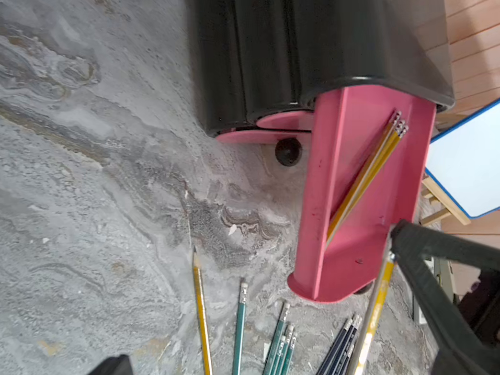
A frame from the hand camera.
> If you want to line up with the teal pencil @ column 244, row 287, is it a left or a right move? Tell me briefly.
left
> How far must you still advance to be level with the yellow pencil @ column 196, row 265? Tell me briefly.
About 16.7 cm.
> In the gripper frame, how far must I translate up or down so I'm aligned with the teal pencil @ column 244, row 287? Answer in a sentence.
Go 14.8 cm down.
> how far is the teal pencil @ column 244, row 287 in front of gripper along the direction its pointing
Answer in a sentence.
That'd be 18.5 cm.
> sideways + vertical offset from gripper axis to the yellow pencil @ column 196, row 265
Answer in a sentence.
Shift 7.7 cm left and 10.6 cm down.
